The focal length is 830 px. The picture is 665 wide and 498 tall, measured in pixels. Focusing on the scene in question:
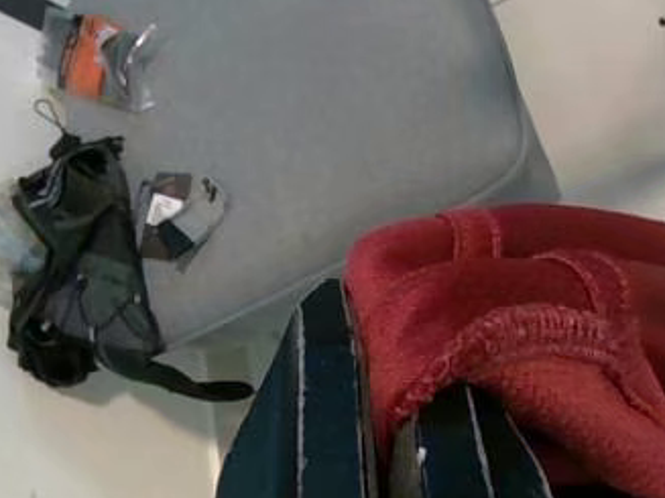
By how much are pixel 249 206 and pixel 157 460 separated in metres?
0.420

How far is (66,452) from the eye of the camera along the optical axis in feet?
3.177

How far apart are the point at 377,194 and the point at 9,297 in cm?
47.2

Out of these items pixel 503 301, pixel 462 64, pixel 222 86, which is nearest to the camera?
pixel 503 301

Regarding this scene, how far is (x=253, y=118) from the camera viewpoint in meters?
0.853

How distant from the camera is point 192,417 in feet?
3.767

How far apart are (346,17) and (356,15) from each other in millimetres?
11

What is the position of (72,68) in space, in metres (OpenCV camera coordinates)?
(-0.339, -0.235, 1.048)

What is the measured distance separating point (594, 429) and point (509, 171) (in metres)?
0.662

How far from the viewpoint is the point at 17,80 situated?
3.565ft

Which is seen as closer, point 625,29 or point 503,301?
point 503,301

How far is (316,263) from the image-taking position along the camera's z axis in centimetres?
80.0

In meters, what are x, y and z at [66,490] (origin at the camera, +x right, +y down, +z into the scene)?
(-0.306, 0.276, 0.953)

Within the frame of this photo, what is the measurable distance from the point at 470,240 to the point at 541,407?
0.033 metres

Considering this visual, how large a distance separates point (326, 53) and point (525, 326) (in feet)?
2.509

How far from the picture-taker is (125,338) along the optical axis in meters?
0.864

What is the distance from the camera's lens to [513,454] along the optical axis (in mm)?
75

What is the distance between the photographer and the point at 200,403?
45.90 inches

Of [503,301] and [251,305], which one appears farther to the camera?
[251,305]

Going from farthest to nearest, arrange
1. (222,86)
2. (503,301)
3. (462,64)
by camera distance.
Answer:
(222,86) → (462,64) → (503,301)

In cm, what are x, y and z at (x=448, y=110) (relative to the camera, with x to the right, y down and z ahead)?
(10.3, -12.5, 73.8)

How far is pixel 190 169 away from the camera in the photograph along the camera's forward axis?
891mm

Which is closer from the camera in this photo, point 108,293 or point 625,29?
point 108,293
